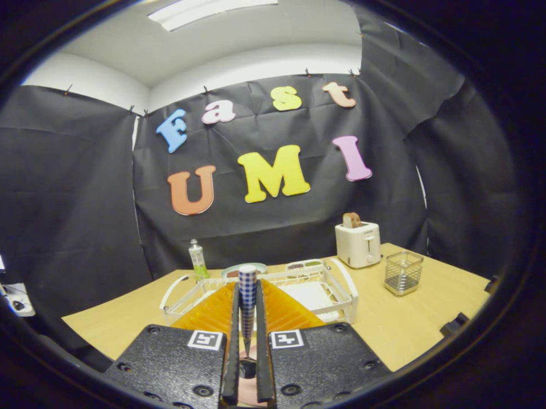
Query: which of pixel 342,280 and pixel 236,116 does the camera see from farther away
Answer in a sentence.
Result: Pixel 236,116 lies farther out.
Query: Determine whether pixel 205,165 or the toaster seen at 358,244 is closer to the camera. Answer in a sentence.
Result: The toaster seen at 358,244 is the nearer one.
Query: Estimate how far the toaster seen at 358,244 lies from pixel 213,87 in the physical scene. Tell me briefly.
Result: About 1477 mm apart.
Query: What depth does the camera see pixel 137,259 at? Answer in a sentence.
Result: The depth is 830 mm.
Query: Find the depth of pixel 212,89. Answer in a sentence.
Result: Pixel 212,89 sits about 1054 mm away.
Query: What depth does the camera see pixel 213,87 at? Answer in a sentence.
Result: Pixel 213,87 sits about 1070 mm away.
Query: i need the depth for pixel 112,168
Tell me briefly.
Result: Somewhere near 774 mm.
